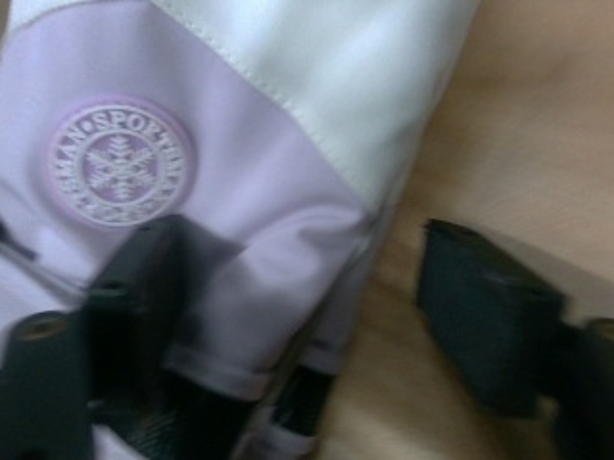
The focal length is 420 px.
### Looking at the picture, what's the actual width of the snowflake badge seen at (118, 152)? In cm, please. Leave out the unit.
3.5

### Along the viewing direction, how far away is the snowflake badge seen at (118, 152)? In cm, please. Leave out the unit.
9.9

